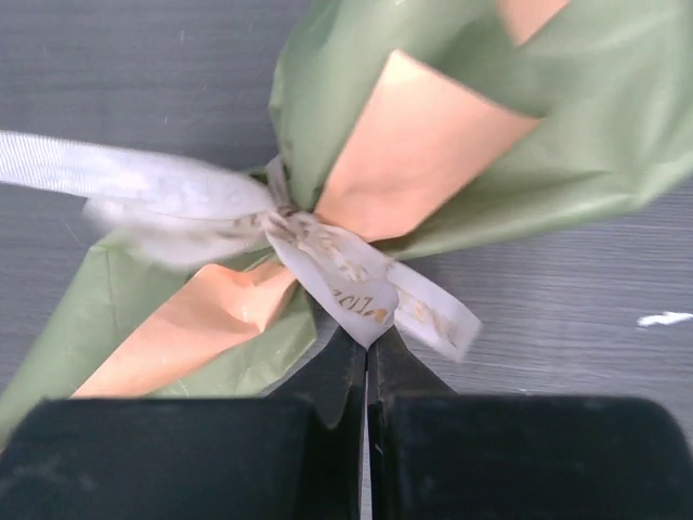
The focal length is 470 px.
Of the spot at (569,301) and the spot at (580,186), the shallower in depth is the spot at (580,186).
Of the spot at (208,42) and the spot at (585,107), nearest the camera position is the spot at (585,107).
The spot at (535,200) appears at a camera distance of 19.9 cm.
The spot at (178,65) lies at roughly 30.0 cm from the camera.
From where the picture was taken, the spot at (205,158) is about 29.9 cm away.
